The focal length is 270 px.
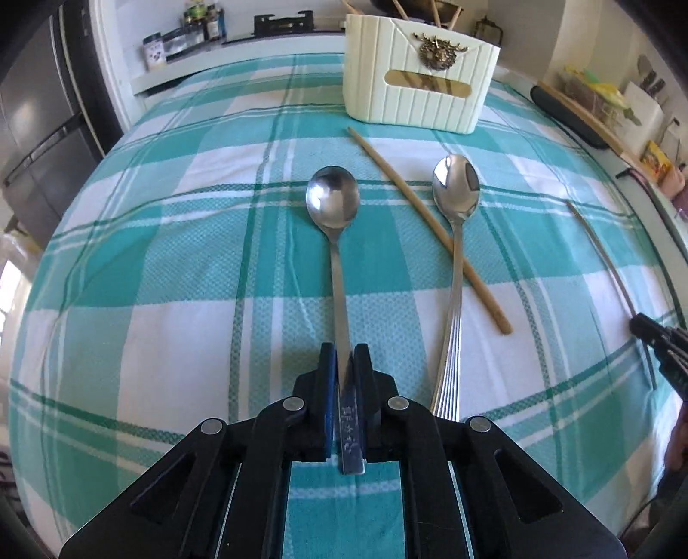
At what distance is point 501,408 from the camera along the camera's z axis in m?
0.11

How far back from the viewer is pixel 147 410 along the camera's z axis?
102 millimetres

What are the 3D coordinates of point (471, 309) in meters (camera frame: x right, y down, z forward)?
(0.075, 0.014, 0.142)

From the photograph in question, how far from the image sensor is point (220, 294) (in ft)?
0.46

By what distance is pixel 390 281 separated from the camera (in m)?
0.15

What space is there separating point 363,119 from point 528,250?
0.21 meters

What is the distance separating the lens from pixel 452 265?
158mm

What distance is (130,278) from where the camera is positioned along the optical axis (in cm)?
14.2

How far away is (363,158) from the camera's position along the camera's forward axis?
210 millimetres

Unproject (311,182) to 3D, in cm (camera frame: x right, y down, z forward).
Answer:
(-1.9, -6.5, 16.0)

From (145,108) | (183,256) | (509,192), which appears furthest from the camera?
(145,108)

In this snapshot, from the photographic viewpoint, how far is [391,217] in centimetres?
17.5

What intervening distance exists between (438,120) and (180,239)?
279 millimetres

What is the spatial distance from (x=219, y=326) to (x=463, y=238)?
0.539 feet

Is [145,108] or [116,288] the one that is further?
[145,108]

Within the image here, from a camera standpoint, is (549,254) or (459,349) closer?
(459,349)

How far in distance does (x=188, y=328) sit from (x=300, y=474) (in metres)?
0.10

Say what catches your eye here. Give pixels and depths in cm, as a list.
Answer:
- plain spoon (334, 224): 16.1 cm
- checked cloth (171, 257): 15.2 cm
- loose chopstick (424, 210): 17.6 cm
- cream utensil holder (419, 86): 20.6 cm
- ridged-handled spoon (456, 188): 17.4 cm
